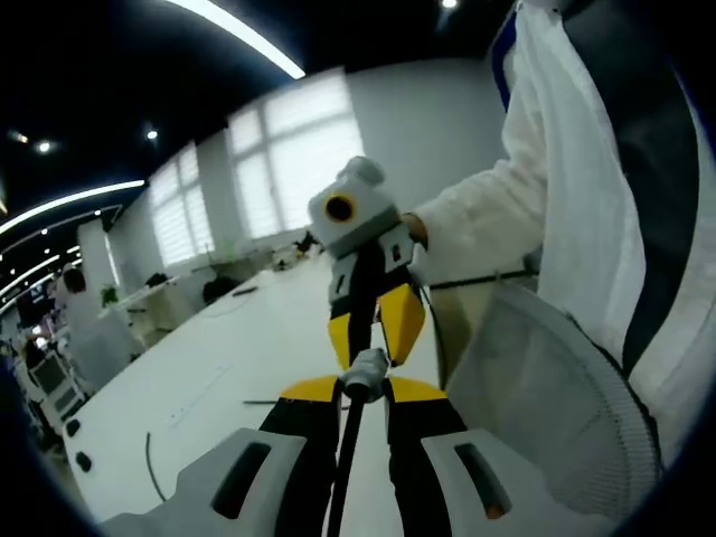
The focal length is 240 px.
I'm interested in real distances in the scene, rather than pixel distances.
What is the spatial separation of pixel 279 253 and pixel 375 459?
5.093ft

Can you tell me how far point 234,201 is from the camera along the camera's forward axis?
2595 mm

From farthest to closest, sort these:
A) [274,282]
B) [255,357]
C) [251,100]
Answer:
[251,100] → [274,282] → [255,357]

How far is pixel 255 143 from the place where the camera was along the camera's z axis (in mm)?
2327

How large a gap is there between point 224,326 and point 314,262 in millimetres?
865

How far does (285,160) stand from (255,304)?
6.368 ft

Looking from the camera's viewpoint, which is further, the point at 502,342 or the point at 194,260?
the point at 194,260

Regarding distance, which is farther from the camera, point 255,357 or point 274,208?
point 274,208

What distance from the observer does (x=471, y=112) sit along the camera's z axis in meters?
1.85

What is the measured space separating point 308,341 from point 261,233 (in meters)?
2.38

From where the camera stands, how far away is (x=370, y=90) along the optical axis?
1955 millimetres

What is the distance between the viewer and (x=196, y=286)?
1.49 meters

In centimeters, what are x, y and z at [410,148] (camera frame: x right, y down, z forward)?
(49.3, -122.8, 212.5)

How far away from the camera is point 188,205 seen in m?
2.70

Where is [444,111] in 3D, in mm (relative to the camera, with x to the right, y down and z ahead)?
(854, -1622, 1909)

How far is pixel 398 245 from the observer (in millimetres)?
192

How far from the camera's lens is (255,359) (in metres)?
0.61

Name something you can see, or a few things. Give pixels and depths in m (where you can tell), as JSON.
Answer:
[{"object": "gland", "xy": [366, 370], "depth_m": 0.110}, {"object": "cable", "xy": [345, 449]}]
